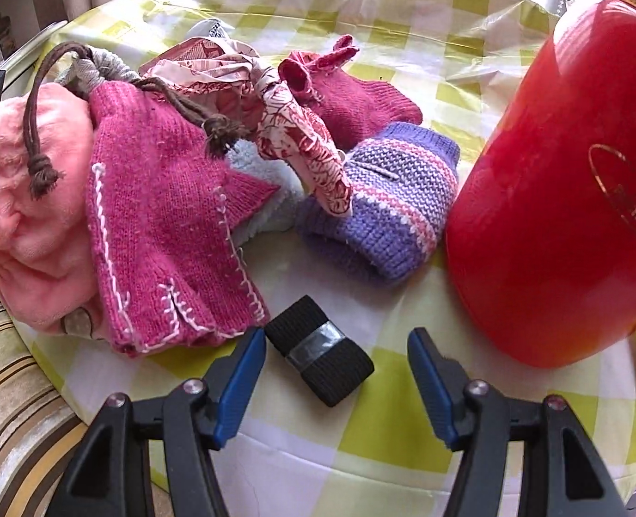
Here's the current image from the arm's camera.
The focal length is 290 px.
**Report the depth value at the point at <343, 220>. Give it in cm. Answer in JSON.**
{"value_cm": 13.7}

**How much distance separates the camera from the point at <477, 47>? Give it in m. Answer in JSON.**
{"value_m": 0.276}

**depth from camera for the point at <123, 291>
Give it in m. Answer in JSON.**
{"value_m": 0.090}

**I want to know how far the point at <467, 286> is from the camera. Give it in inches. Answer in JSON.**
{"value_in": 5.1}

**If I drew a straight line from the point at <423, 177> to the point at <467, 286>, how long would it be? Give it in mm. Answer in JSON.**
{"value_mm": 69}

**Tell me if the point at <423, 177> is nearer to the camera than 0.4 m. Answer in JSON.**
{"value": true}

